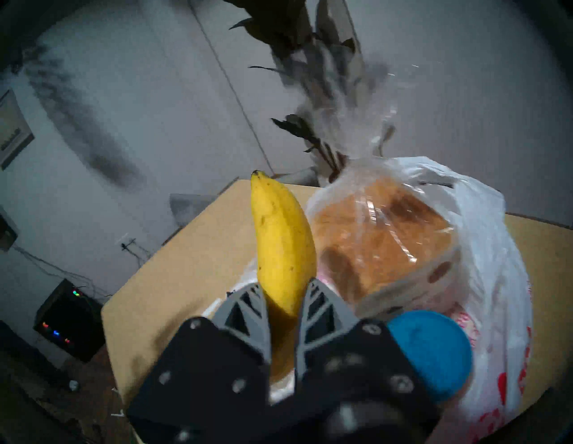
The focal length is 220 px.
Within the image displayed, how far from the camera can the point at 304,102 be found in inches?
56.06

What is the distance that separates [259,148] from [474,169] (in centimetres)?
191.0

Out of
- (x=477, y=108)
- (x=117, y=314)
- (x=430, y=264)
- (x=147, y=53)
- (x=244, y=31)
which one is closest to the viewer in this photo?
(x=430, y=264)

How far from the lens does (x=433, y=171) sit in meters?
0.24

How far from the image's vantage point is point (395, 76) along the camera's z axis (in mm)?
1123

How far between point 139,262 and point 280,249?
2.50 m

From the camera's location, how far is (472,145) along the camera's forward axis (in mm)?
1095

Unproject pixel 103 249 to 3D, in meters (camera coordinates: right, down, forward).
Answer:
(-1.680, 0.255, 1.830)

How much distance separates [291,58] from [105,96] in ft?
5.54

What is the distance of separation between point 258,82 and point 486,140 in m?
1.68

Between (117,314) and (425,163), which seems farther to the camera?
(117,314)

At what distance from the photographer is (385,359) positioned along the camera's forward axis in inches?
2.38

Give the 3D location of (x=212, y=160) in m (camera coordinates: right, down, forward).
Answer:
(-0.806, -0.698, 2.416)

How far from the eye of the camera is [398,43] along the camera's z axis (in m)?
0.98

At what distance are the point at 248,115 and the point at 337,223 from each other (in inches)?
86.36

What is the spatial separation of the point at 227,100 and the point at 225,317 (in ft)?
7.48

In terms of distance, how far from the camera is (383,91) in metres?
1.23

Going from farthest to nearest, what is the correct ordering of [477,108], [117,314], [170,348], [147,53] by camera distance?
[147,53]
[477,108]
[117,314]
[170,348]

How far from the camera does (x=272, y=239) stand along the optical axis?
116 millimetres

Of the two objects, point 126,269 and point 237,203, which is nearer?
point 237,203

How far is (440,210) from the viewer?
10.24 inches

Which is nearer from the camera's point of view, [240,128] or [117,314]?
[117,314]

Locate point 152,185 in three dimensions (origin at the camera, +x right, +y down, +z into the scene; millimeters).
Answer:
(-1288, -361, 2042)
